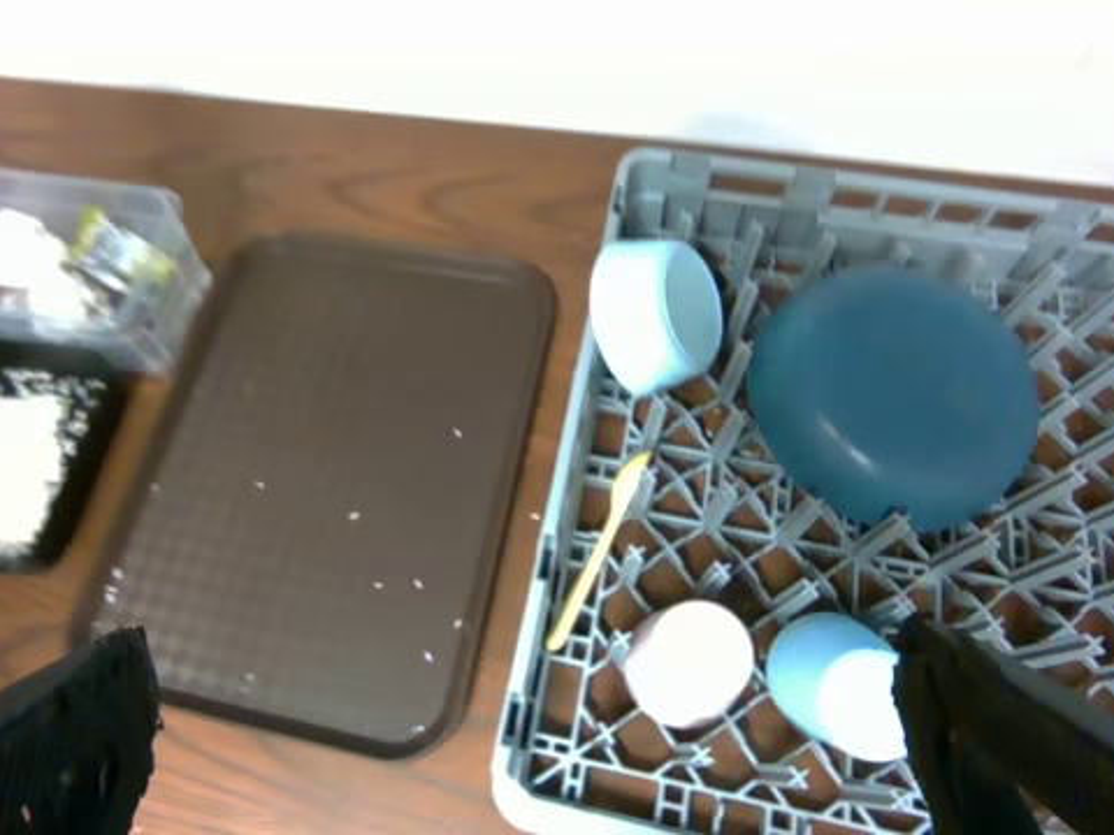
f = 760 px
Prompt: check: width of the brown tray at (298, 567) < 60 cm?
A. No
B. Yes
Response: B

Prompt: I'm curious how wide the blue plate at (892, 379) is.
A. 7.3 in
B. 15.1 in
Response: A

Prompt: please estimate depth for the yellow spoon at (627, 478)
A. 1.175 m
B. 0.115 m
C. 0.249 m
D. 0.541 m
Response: D

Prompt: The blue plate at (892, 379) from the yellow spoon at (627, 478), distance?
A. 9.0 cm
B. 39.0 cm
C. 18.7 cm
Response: C

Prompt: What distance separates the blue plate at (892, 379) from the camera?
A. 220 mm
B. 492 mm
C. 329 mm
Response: B

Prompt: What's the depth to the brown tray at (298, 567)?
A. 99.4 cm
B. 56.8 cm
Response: B

